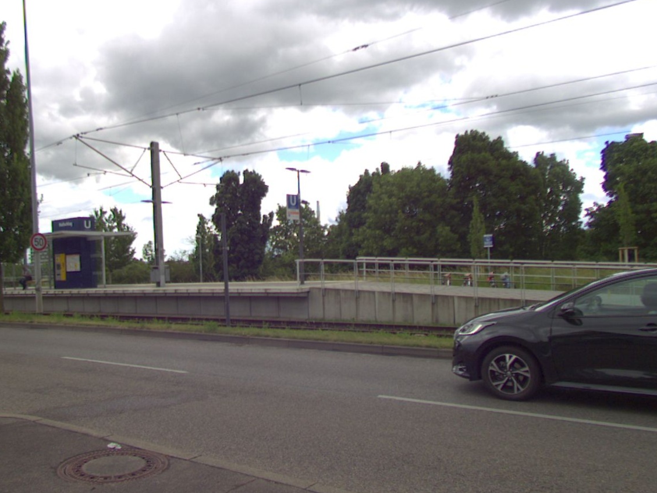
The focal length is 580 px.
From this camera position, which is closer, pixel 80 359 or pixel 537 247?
pixel 80 359

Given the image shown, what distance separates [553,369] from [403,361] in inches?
123

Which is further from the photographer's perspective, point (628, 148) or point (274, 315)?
point (628, 148)

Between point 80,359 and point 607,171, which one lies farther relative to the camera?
point 607,171

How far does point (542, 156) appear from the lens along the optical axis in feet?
151

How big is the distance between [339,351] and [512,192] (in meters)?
31.5

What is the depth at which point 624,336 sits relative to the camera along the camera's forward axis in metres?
6.42

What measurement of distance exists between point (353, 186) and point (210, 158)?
20.4m

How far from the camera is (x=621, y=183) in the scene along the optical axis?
3925 cm

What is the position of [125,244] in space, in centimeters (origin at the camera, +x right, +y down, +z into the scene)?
(-1679, -20, 4625)

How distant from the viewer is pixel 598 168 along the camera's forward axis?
4322 centimetres

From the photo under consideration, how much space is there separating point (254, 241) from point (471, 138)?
19762mm

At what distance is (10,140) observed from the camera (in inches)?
760

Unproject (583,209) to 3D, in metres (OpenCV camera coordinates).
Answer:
(16.16, -2.25, 40.50)

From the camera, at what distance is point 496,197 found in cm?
3986

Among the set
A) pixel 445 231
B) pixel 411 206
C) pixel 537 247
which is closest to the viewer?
pixel 445 231

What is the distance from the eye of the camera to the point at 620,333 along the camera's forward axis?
6434 millimetres

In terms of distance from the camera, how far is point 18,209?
63.2 feet

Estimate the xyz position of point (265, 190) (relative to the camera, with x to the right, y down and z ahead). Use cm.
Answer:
(-586, -497, 5307)

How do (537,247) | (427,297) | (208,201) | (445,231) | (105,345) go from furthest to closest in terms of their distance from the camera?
(208,201), (537,247), (445,231), (427,297), (105,345)

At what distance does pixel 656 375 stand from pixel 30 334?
546 inches

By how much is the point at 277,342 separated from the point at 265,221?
1700 inches

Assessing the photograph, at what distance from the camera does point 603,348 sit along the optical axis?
673 centimetres
